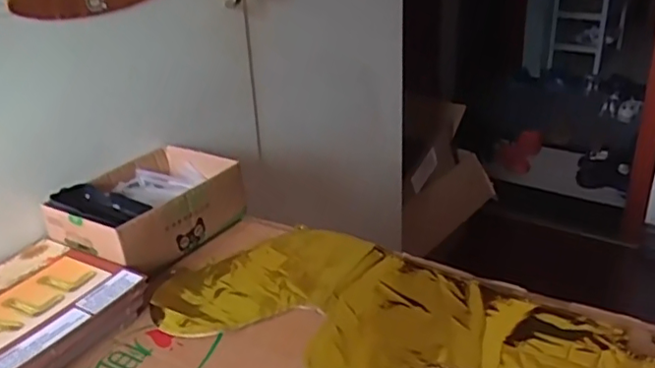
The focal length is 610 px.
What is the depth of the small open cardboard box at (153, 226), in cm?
68.1
